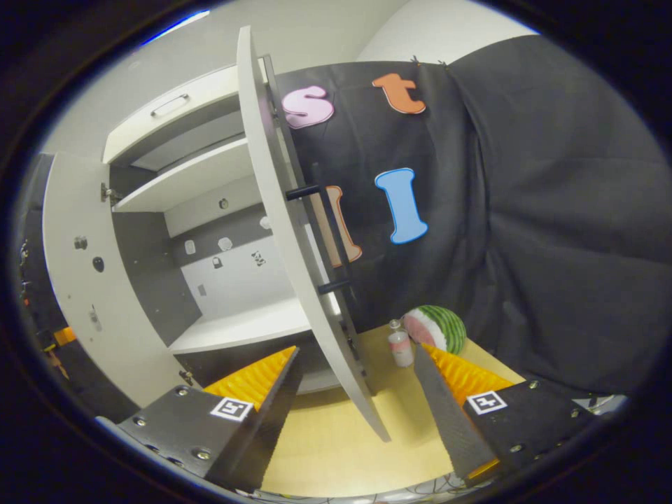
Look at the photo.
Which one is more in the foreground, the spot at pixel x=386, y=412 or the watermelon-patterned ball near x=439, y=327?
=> spot at pixel x=386, y=412
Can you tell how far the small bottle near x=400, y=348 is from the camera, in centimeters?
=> 57.7
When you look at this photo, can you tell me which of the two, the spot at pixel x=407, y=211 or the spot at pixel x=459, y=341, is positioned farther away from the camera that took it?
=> spot at pixel x=407, y=211
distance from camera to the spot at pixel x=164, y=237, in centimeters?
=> 56.9
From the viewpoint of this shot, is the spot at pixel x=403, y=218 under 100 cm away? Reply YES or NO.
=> YES
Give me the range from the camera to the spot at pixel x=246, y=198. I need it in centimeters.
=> 60.8
